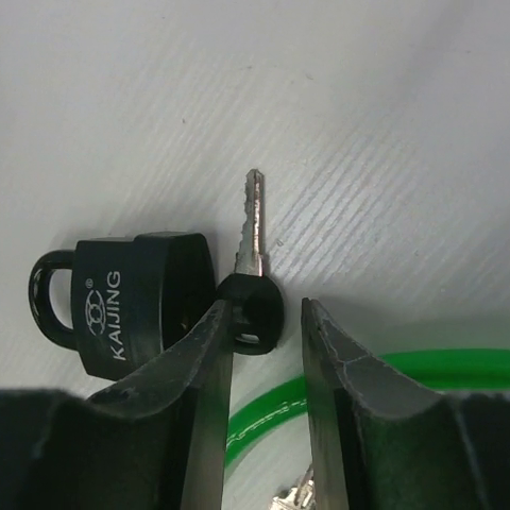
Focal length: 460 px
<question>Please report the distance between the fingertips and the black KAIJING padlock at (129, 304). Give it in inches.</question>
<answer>1.8</answer>
